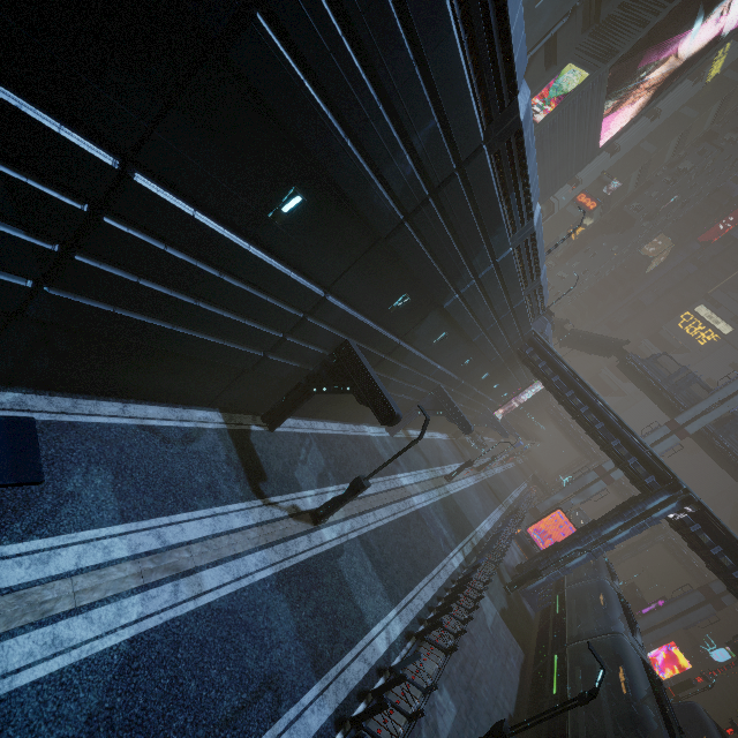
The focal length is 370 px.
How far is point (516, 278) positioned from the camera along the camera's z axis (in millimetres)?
17609

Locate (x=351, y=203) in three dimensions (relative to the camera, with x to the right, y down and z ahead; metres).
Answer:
(-0.44, -4.11, 9.17)

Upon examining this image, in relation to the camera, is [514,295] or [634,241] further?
[634,241]

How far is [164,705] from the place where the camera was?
22.1 ft

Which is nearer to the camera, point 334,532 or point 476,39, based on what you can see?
point 476,39

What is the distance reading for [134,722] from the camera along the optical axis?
6.29 meters

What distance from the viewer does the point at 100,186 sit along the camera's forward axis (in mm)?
6109

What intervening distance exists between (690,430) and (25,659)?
173 feet

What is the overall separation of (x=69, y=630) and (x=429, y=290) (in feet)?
43.5

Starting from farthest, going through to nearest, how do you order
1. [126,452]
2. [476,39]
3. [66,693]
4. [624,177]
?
1. [624,177]
2. [126,452]
3. [476,39]
4. [66,693]

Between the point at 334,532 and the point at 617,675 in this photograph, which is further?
the point at 617,675

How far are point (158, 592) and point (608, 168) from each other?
226ft

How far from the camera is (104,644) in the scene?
21.9 ft

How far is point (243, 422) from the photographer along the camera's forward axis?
552 inches

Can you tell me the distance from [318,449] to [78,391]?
962cm

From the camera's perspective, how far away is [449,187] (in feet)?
34.2

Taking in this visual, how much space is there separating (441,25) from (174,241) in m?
6.59

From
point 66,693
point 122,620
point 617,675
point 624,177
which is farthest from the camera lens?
point 624,177

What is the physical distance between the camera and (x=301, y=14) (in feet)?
18.8

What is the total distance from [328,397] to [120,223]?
11.8 meters

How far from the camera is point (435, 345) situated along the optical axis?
19391mm

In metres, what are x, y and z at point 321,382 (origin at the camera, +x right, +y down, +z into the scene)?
(-1.81, 0.50, 13.98)

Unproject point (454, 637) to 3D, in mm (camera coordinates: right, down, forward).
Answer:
(3250, 10143, 13961)
